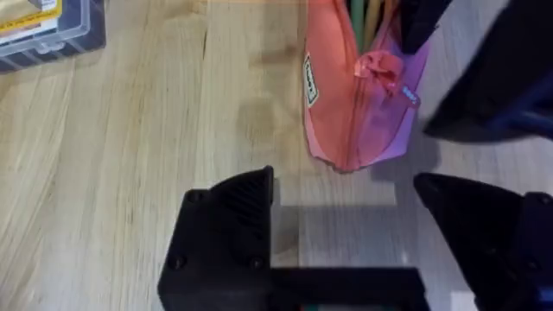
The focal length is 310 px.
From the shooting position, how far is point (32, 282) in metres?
0.274

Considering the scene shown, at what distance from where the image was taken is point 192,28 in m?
0.316

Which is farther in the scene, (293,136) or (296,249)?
(293,136)

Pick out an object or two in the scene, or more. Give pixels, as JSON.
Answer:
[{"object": "clear plastic box", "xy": [43, 35]}]

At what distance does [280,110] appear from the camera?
28.2cm

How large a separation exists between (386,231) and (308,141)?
3.76 inches

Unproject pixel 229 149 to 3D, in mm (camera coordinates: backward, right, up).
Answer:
(-279, -40, 9)

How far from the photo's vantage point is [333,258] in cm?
24.5

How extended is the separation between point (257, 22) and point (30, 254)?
0.977 ft

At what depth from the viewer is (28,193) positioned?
296 millimetres

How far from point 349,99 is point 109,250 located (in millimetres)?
234

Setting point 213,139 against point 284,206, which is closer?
point 284,206

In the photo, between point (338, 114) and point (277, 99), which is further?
point (277, 99)

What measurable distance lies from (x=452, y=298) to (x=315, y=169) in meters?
0.136

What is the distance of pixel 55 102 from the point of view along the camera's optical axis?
1.041ft

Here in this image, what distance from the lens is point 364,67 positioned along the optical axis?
0.182 meters

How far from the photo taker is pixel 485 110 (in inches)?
4.32

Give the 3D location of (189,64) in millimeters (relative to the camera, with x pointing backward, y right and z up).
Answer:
(-306, -82, 92)
